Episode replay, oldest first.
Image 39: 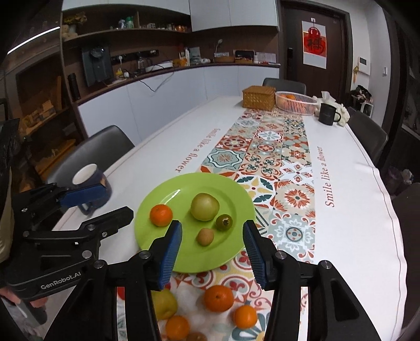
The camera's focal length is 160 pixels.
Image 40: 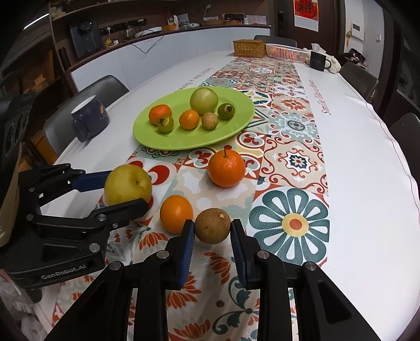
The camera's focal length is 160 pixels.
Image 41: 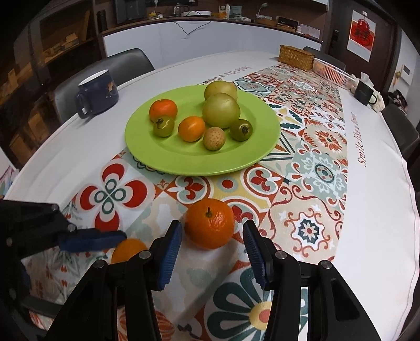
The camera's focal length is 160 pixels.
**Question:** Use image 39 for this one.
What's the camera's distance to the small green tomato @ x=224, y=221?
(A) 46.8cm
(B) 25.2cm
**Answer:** (B) 25.2cm

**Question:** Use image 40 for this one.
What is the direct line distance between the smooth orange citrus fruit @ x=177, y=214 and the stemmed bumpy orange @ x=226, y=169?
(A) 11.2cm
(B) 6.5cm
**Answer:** (B) 6.5cm

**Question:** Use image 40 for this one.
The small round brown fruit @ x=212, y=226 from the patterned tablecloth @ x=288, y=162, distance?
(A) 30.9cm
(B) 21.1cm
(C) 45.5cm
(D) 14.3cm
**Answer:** (D) 14.3cm

